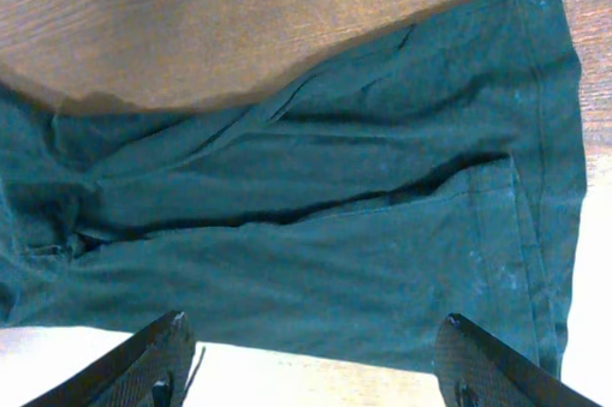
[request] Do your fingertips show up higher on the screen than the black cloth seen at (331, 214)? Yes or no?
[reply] no
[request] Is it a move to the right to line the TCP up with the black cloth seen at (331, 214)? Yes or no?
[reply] yes
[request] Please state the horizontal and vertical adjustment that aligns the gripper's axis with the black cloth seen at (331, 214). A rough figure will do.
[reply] right 0.01 m / down 0.06 m
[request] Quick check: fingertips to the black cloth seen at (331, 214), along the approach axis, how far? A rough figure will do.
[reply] 0.18 m
